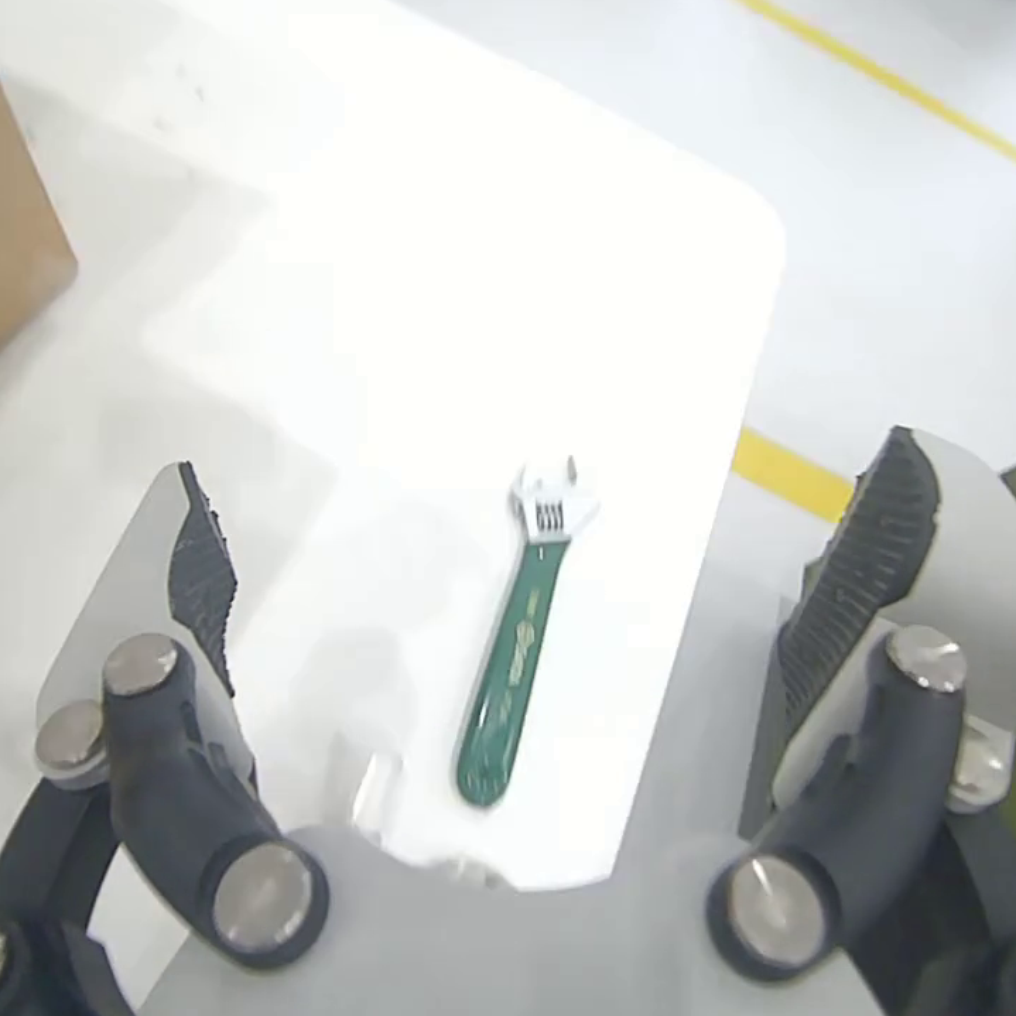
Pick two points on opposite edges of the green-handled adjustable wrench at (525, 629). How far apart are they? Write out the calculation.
True size: about 15.6 cm
Opposite edges: (488, 808), (562, 457)
Size in pixels = sqrt((562 - 488)^2 + (808 - 457)^2) = 359 px
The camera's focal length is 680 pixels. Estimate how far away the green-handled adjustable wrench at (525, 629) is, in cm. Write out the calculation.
Depth = focal length * true size / size in pixels = 680 * 15.6 / 359 = 29.5 cm
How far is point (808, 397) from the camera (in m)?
1.248
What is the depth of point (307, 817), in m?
0.243
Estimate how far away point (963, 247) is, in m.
1.606
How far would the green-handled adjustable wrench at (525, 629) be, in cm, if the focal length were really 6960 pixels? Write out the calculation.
Depth = focal length * true size / size in pixels = 6960 * 15.6 / 359 = 302.4 cm
